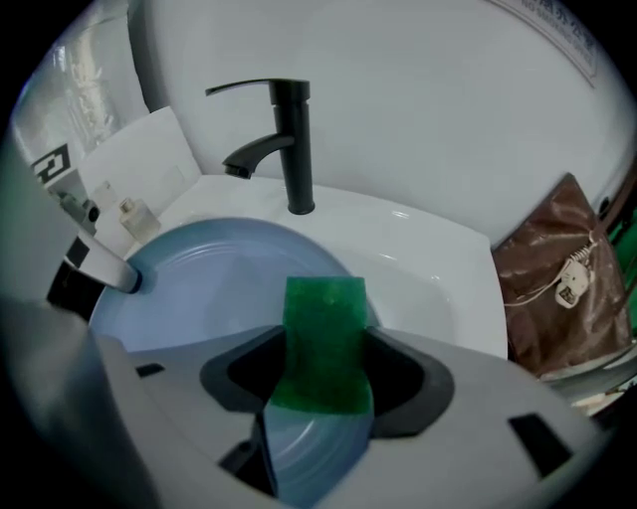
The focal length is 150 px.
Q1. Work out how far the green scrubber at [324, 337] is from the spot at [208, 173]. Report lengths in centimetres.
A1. 51.8 centimetres

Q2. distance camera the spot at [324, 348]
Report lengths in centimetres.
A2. 8.6 centimetres

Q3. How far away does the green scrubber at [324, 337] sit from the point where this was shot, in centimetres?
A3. 8.9 centimetres

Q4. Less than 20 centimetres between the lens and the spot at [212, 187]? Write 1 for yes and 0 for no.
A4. 0

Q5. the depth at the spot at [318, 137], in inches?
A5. 8.6 inches

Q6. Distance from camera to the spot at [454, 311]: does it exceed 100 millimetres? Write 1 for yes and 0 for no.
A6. 1

